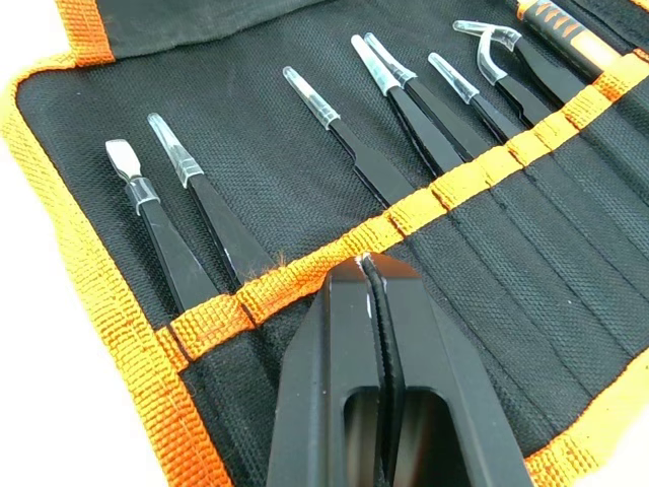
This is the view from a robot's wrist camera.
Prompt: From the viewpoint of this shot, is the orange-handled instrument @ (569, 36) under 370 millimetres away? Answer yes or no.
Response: Yes

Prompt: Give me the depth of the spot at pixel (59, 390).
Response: 95 millimetres

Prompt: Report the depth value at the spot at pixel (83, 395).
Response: 94 millimetres

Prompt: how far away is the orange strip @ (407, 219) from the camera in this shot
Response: 119 millimetres

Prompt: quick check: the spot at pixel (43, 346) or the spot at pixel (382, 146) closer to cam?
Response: The spot at pixel (43, 346)

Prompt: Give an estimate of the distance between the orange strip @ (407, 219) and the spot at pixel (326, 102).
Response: 52 millimetres

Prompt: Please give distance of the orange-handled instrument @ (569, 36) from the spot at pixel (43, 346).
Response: 205 millimetres

